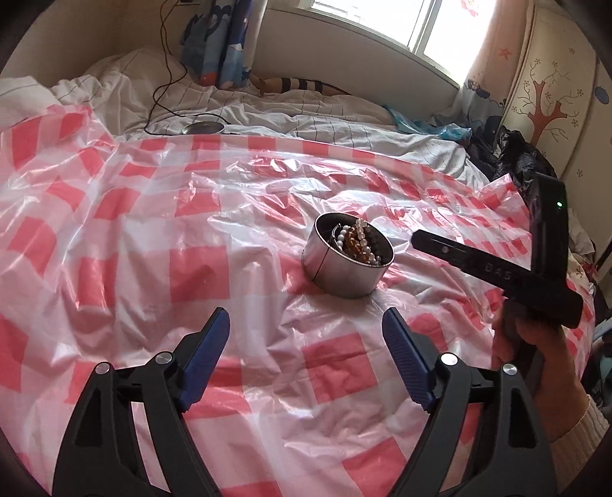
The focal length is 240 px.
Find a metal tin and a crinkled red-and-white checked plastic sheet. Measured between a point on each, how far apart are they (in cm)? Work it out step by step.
Metal tin: pixel (343, 276), depth ≈ 23.4 cm
Crinkled red-and-white checked plastic sheet: pixel (124, 244), depth ≈ 18.6 cm
Offset across the image ≈ 22.1 cm
Depth offset = 23.4 - 18.6 = 4.8 cm
Straight-line distance = sqrt(offset across the image^2 + depth offset^2) = sqrt(22.1^2 + 4.8^2) = 22.6 cm
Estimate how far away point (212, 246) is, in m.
0.218
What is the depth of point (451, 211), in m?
0.516
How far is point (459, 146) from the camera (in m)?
0.861
